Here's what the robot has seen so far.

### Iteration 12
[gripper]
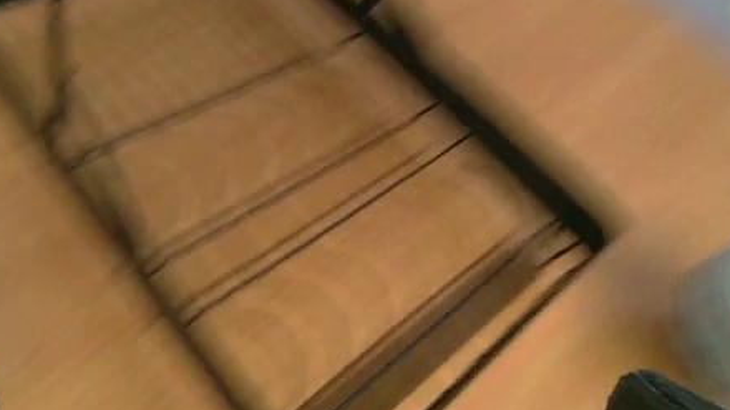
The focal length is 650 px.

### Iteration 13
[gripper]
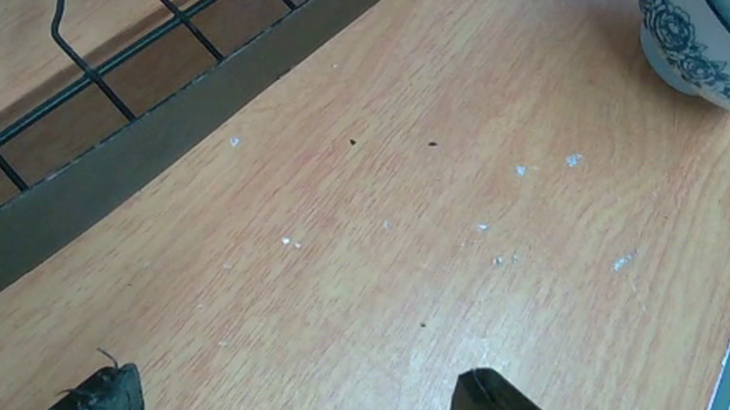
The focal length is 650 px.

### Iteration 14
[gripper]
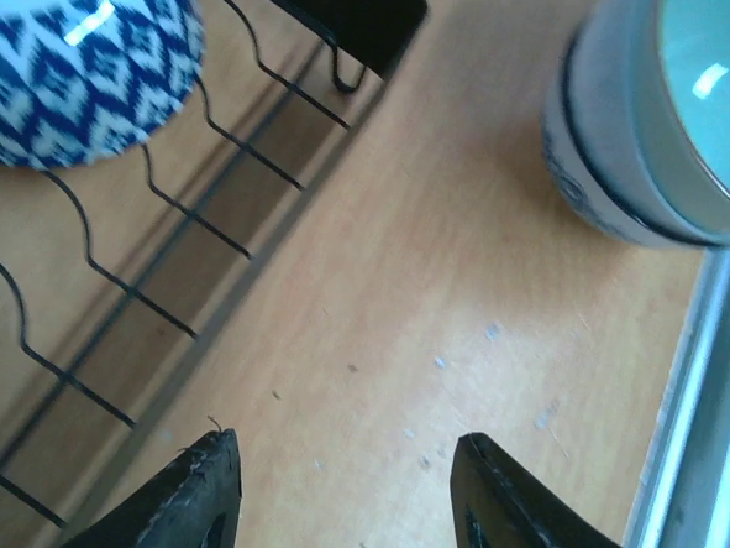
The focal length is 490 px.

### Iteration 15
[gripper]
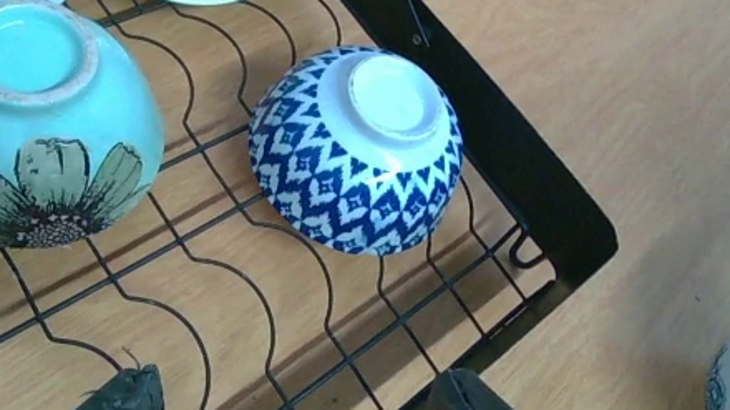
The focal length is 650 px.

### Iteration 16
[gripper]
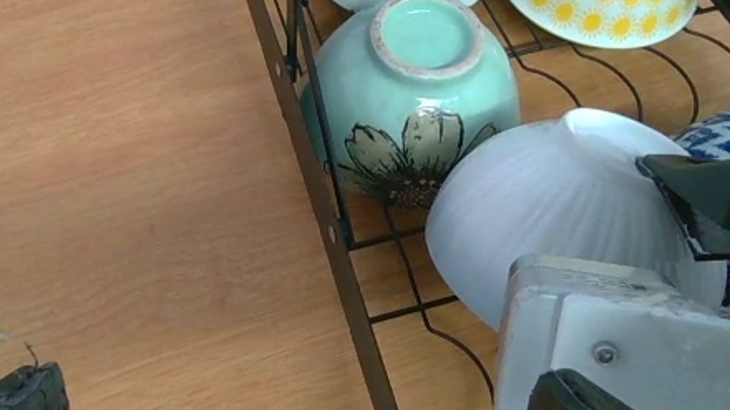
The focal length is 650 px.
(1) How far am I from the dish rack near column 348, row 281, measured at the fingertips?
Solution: 19.1cm.
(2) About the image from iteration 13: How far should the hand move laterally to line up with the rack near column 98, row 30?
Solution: 6.8cm to the left.
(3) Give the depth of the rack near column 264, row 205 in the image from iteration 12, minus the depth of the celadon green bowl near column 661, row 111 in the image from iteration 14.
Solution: 27.9cm.
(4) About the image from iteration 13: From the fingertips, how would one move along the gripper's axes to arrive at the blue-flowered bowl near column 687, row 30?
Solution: 16.0cm to the right; 0.9cm up; 19.7cm forward.
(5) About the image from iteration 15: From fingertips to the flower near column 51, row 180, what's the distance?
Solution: 19.6cm.
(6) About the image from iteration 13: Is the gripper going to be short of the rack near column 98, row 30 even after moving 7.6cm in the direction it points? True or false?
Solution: True.
